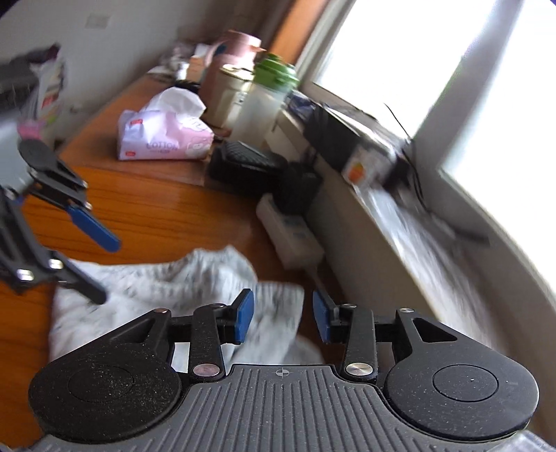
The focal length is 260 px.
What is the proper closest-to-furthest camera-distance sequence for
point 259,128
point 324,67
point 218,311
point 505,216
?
point 218,311 < point 505,216 < point 259,128 < point 324,67

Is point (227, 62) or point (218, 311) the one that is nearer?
point (218, 311)

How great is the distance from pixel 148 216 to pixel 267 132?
1.032 feet

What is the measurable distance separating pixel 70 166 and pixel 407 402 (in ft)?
1.315

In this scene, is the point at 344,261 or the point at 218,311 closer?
the point at 218,311

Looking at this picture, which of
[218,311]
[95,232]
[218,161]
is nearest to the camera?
[218,311]

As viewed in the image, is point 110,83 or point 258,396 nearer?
point 258,396

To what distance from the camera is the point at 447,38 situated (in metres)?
0.346

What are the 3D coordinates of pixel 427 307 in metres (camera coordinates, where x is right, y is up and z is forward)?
(0.120, -0.060, 0.186)

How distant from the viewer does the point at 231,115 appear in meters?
0.542

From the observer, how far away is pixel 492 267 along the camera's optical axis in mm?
235

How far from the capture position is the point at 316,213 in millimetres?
349

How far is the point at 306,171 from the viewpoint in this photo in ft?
1.068

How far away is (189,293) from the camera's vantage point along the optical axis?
196 millimetres

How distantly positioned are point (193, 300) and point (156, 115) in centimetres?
27.9

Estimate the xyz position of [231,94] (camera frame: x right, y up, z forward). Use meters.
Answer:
(-0.110, 0.308, 0.517)

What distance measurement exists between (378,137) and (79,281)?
0.315 m

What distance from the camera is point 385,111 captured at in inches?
20.55

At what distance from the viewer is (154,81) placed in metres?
0.725

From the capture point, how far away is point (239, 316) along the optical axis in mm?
95

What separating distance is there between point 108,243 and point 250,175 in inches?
9.34

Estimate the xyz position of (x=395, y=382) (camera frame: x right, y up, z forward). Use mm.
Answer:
(27, -35, 50)

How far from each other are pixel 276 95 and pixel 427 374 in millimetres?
490
